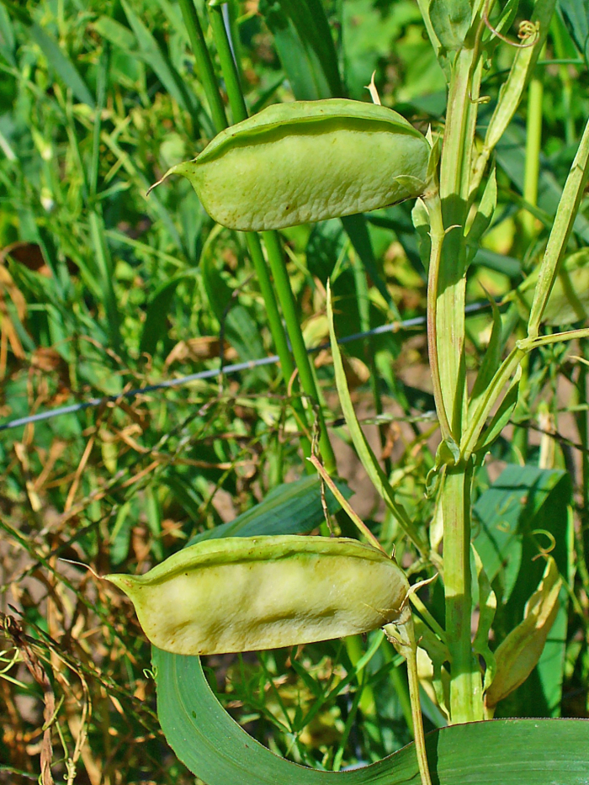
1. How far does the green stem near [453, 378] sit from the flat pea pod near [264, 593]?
roughly 5.0 centimeters
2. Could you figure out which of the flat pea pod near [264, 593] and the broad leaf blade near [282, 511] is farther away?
the broad leaf blade
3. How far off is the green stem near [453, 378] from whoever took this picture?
roughly 17.6 centimeters
